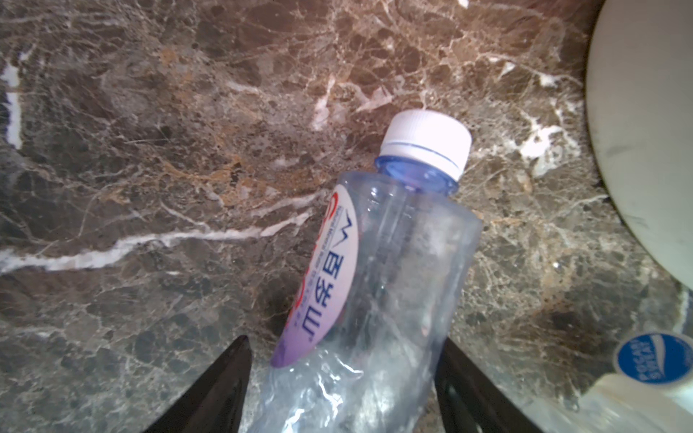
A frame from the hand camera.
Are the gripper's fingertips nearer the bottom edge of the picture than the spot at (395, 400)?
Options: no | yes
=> no
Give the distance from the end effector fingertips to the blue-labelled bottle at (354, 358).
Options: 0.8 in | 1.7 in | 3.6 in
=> 0.8 in
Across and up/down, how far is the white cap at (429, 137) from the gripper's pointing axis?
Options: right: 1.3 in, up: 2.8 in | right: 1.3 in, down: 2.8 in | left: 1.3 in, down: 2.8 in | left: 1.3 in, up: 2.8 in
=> right: 1.3 in, up: 2.8 in
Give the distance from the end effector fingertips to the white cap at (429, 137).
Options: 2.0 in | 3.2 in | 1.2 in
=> 3.2 in
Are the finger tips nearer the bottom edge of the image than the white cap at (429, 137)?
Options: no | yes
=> yes
